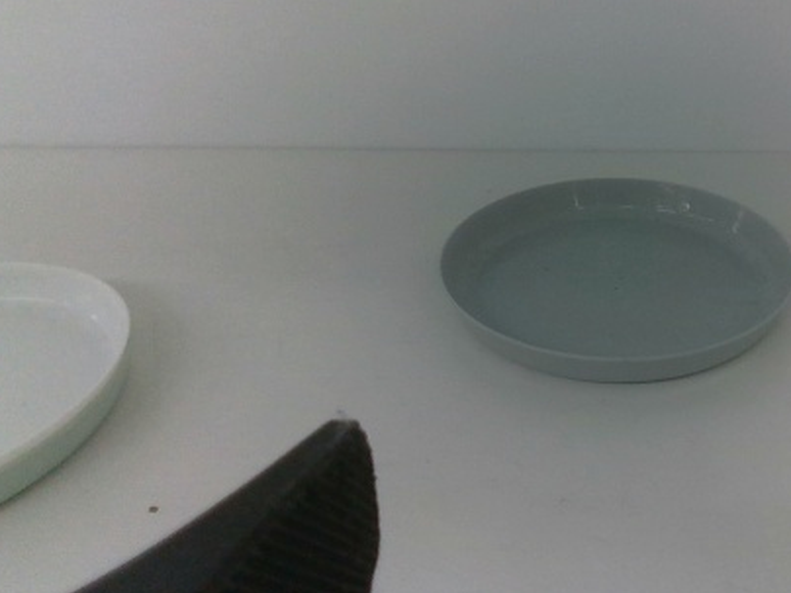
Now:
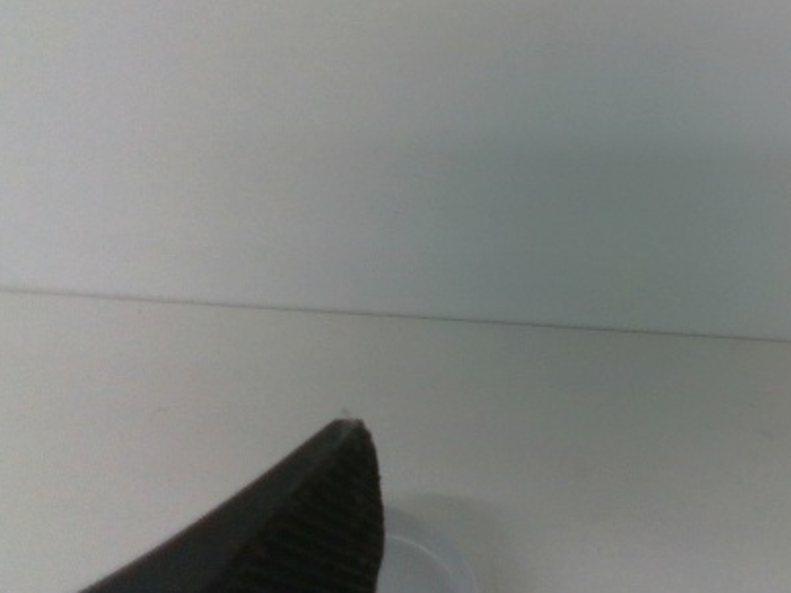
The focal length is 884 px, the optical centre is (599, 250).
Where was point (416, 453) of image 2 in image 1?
[67, 231]
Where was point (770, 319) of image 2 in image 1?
[510, 123]
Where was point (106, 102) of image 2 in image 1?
out of view
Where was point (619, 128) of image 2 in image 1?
out of view
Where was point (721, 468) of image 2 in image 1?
[451, 227]
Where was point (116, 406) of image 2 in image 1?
out of view
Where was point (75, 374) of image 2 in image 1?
out of view
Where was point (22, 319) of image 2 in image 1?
out of view
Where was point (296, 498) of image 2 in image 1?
on the gripper
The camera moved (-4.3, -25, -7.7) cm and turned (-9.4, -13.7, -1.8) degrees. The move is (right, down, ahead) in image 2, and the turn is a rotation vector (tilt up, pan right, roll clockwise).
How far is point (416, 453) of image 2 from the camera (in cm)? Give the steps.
Same point in image 1: (67, 231)
Lens distortion: small
Corrected for the turn = (67, 231) rotated by (9.4, 13.7, 1.8) degrees = (320, 81)
Shift in y = 81 - 453 = -372 px
Pixels from centre = 81 - 250 = -169 px
Depth = (focal length · move down - pixels from centre · move ahead) / shift = (884 · (-25) - (-169) · (-7.7)) / (-372) = (-22100 - 1301.3) / (-372) = -23401.3 / (-372) = 62.9 cm
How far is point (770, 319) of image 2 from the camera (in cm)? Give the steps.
Same point in image 1: (510, 123)
Lens distortion: small
Corrected for the turn = (510, 123) rotated by (9.4, 13.7, 1.8) degrees = (730, -31)
Shift in y = -31 - 319 = -350 px
Pixels from centre = -31 - 250 = -281 px
Depth = (focal length · move down - pixels from centre · move ahead) / shift = (884 · (-25) - (-281) · (-7.7)) / (-350) = (-22100 - 2163.7) / (-350) = -24263.7 / (-350) = 69.3 cm
